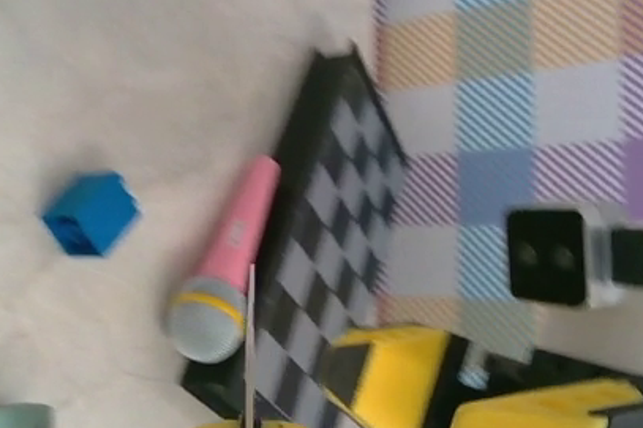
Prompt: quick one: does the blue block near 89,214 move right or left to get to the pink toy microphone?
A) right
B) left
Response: A

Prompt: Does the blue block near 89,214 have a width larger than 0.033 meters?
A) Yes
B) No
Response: A

